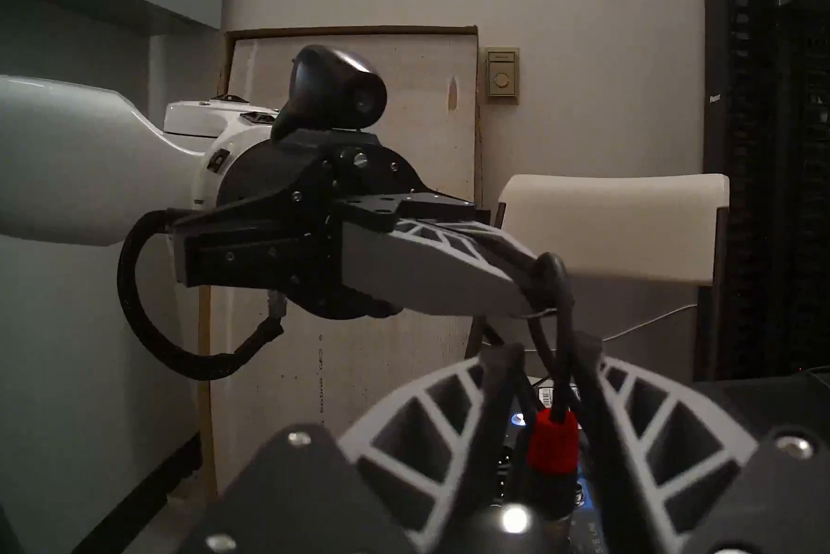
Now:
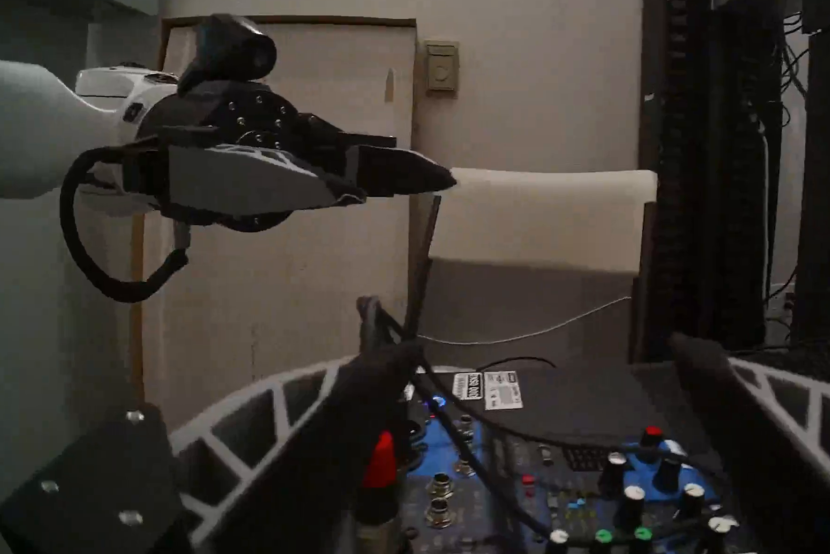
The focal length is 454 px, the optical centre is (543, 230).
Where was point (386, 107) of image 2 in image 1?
[449, 116]
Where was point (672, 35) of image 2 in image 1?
[735, 33]
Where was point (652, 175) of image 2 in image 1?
[725, 180]
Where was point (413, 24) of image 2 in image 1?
[474, 31]
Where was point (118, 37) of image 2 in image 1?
[181, 51]
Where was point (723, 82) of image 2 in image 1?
[791, 80]
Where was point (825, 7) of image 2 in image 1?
out of view
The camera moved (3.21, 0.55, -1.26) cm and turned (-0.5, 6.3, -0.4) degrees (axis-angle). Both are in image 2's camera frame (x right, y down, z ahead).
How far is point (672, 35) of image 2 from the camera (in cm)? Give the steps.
Match in image 1: (735, 33)
Lens distortion: small
Corrected for the turn = (735, 33) rotated by (0.5, -6.3, 0.4) degrees = (680, 37)
Disparity in x = 680 - 672 = 8 px, too small to triangulate
Depth by eye ~ 108.0 cm
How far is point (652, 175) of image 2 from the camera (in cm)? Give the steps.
Match in image 1: (725, 180)
Lens distortion: small
Corrected for the turn = (725, 180) rotated by (0.5, -6.3, 0.4) degrees = (670, 179)
Disparity in x = 670 - 652 = 18 px
Pixels from centre = 670 - 543 = 127 px
Depth = (focal length * move right - pixels from centre * move ahead) / disparity = (454 * 3.21 - 127 * (-1.26)) / 18 = (1457.34 - (-160.02)) / 18 = 1617.36 / 18 = 89.9 cm
